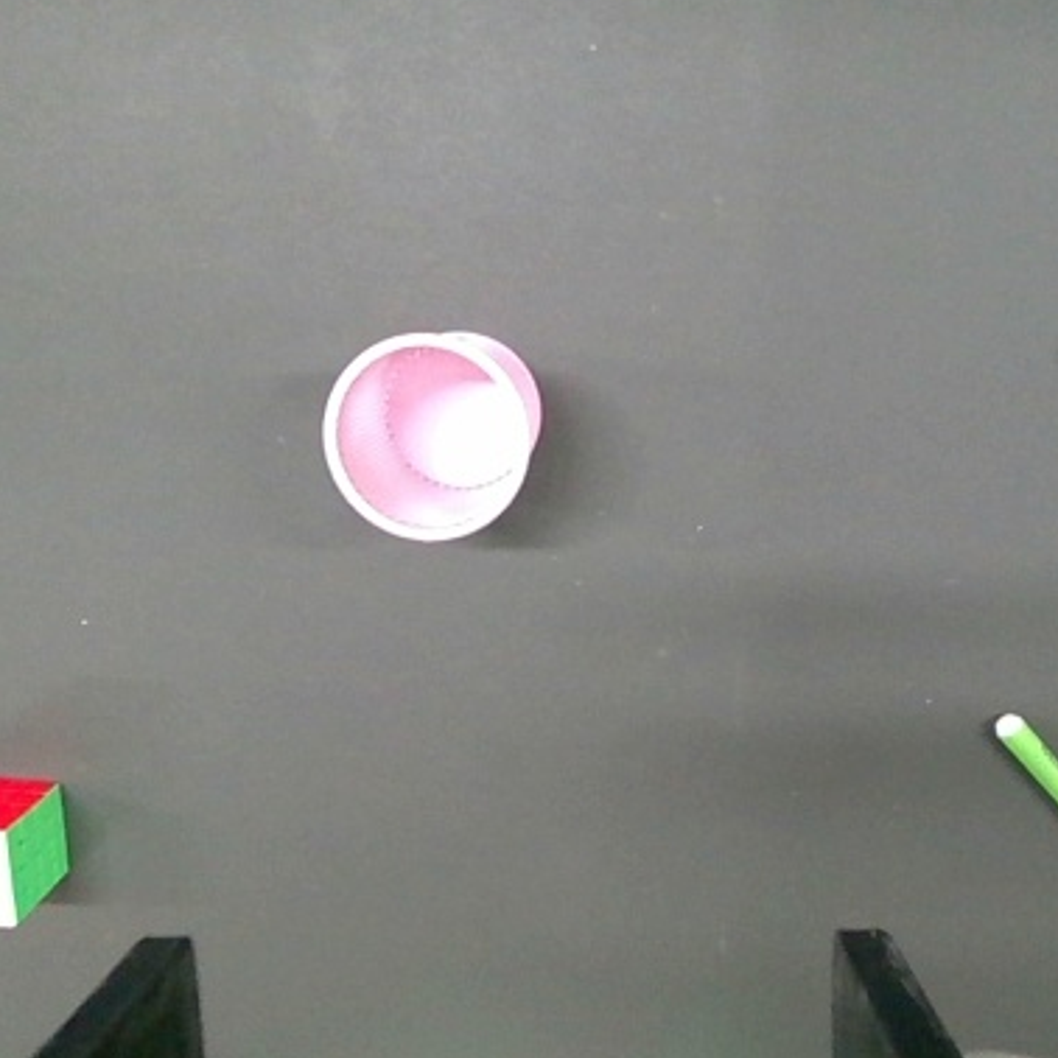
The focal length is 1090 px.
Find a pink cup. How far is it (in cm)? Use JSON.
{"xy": [432, 415], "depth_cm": 54.9}
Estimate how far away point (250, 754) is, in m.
0.613
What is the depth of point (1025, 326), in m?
0.535
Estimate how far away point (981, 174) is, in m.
0.517
